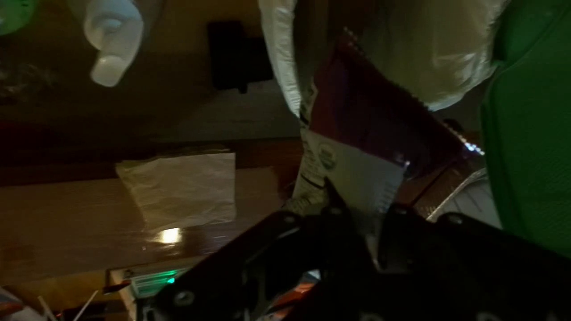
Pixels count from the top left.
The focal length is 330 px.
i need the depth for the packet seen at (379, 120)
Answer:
The distance between the camera and the packet seen at (379, 120) comes out to 150 millimetres.
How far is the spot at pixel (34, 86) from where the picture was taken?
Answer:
From the lens, the spot at pixel (34, 86) is about 422 millimetres away.
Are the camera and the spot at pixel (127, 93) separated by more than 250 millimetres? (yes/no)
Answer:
yes
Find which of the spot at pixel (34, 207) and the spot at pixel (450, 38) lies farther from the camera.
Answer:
Of the spot at pixel (34, 207) and the spot at pixel (450, 38), the one sitting further away is the spot at pixel (34, 207).
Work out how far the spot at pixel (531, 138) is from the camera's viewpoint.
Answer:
The range from the camera to the spot at pixel (531, 138) is 273 millimetres.
